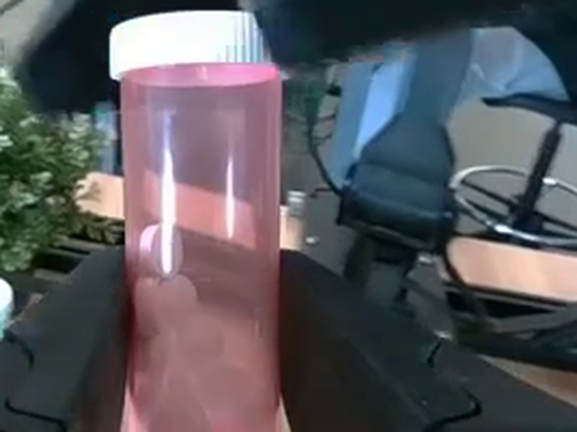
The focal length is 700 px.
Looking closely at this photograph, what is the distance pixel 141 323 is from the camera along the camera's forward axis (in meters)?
0.097

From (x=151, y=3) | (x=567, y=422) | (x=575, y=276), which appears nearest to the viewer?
(x=567, y=422)

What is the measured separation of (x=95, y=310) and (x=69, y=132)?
1.371 feet

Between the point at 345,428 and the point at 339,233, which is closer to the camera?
the point at 345,428

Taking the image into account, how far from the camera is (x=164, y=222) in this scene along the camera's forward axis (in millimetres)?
95

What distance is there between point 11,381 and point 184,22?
5.3 centimetres

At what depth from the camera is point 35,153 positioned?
44.8cm

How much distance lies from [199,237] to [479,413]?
4.3 centimetres

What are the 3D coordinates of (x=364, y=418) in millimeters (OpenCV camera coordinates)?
(7, 21, 77)

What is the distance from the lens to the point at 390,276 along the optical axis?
1.962 feet

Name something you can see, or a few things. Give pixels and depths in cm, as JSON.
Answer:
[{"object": "pink medicine bottle", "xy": [203, 265], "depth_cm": 9.6}]

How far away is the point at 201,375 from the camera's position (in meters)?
0.097

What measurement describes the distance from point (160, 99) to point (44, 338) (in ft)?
0.124

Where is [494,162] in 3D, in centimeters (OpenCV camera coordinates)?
(74.1, -20.7, 278.0)

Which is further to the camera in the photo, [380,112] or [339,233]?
[339,233]

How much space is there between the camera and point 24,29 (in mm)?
3349

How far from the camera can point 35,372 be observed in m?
0.064

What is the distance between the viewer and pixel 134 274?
0.319 ft
